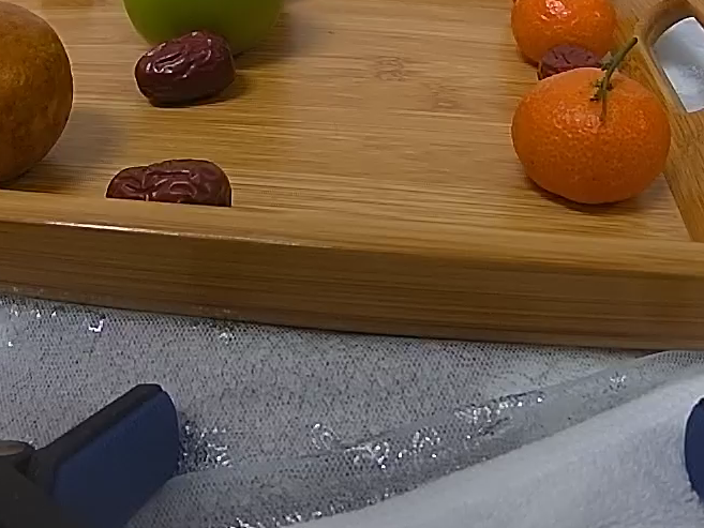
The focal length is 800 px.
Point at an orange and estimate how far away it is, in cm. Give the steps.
Location: (559, 10)
Edge pixels: (512, 23), (613, 10)
Apparent size = √((613 - 512)² + (23 - 10)²) = 102 px
Actual size ≈ 3.6 cm
Distance from the camera = focal length × actual size / apparent size = 800 × 3.6 / 102 = 28.2 cm
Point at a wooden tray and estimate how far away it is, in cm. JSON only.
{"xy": [363, 101], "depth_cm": 24.5}
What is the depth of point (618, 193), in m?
0.196
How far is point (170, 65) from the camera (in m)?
0.228
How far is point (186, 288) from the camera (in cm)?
16.1
